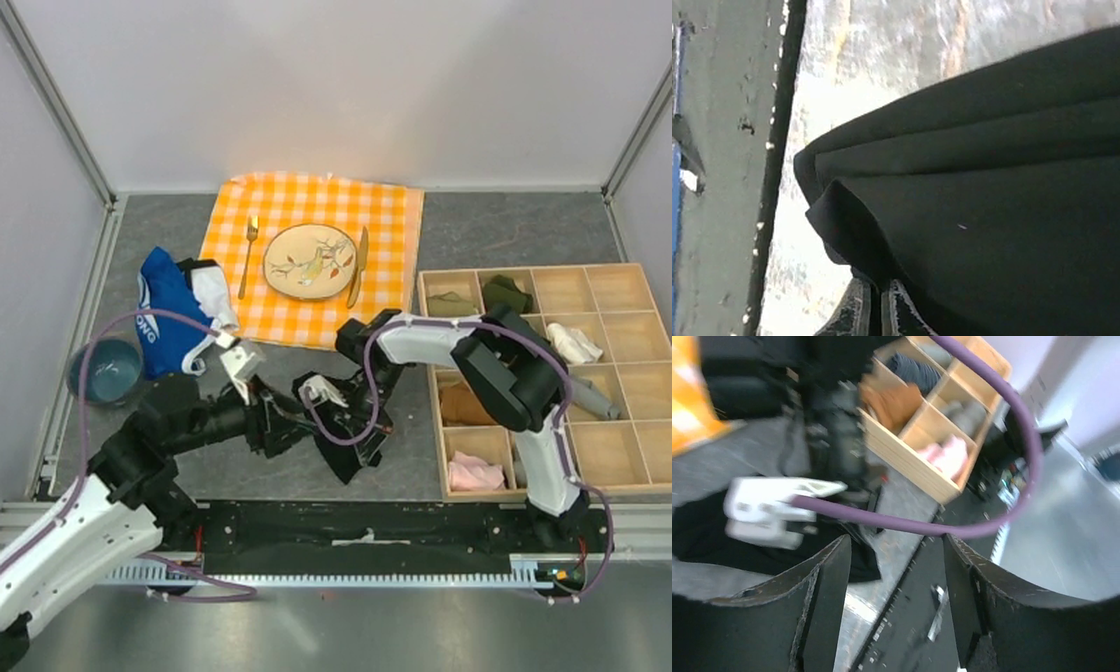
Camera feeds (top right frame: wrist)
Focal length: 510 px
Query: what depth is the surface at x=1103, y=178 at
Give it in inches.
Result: 4.2
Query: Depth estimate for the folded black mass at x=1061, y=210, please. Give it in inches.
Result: 4.4
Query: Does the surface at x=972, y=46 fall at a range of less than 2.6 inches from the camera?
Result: nope
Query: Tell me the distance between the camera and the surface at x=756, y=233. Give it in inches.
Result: 7.7
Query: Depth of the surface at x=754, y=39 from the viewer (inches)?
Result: 7.3
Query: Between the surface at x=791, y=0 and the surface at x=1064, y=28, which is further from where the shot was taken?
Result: surface at x=791, y=0
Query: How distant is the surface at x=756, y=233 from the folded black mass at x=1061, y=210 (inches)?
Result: 4.9
